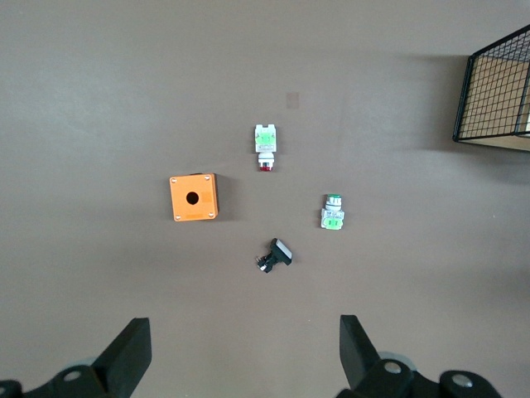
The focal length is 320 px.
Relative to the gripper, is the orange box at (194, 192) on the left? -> yes
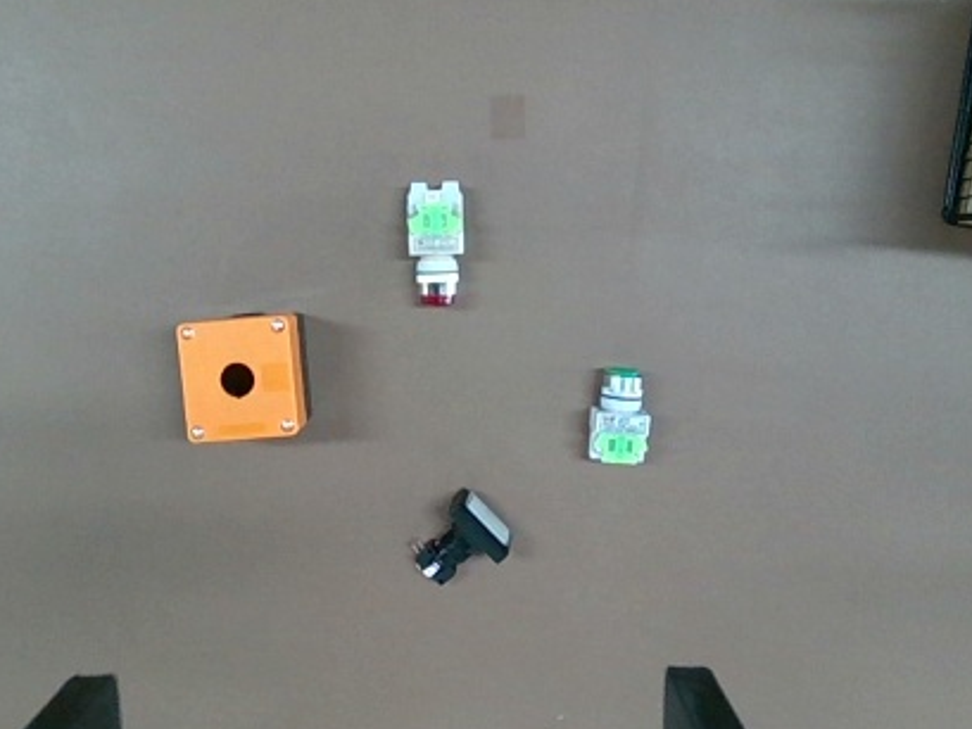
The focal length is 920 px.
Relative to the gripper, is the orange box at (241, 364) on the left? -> yes
